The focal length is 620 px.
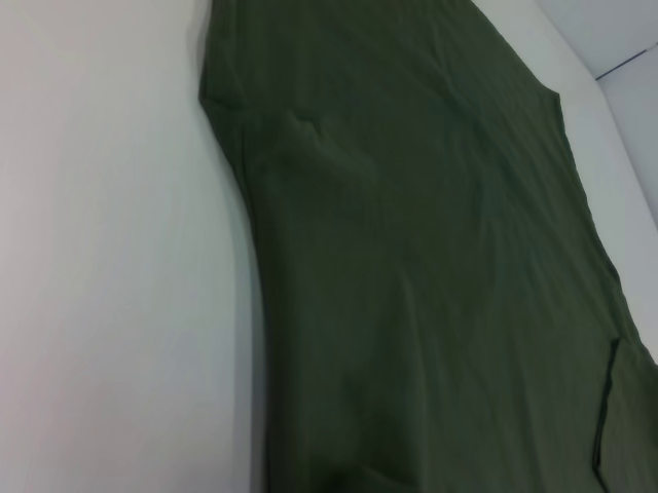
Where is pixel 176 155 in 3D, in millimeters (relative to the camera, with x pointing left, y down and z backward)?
(56, -36, -240)

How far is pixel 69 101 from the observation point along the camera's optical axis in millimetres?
212

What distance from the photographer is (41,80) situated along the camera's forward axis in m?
0.208

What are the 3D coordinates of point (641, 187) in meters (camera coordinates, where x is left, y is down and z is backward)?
(-0.504, -0.099, -1.000)

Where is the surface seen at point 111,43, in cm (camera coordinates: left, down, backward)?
(8.0, -7.9, -24.0)

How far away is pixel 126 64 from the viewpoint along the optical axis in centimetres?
24.1

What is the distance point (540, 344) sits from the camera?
0.419 m

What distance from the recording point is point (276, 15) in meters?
0.342

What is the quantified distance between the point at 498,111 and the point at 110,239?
464 millimetres

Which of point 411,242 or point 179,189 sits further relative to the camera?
point 411,242

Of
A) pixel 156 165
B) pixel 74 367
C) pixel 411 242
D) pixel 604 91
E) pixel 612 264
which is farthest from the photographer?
pixel 604 91

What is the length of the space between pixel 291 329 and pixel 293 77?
0.152 metres

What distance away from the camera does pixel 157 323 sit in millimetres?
200

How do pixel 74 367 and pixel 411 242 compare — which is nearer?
pixel 74 367

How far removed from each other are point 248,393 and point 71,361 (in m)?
0.063

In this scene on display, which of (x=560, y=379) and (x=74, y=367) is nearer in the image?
(x=74, y=367)

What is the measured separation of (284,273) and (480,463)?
14.0 cm

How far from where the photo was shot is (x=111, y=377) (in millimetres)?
181

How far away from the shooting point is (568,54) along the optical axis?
1.011 m

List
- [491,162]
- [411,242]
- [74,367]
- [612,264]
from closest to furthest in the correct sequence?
[74,367] → [411,242] → [491,162] → [612,264]

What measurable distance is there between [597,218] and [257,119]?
1.783 feet

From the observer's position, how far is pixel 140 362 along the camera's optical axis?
0.190 m

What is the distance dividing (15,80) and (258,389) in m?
0.129
